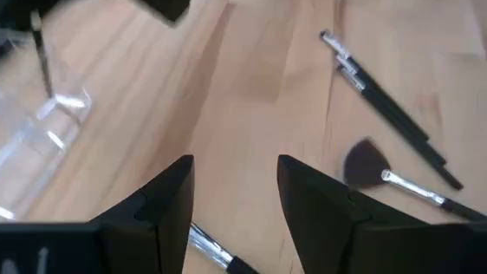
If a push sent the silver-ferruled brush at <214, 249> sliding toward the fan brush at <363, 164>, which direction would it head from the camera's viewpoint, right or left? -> Right.
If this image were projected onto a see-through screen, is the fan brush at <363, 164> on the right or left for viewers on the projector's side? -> Right.
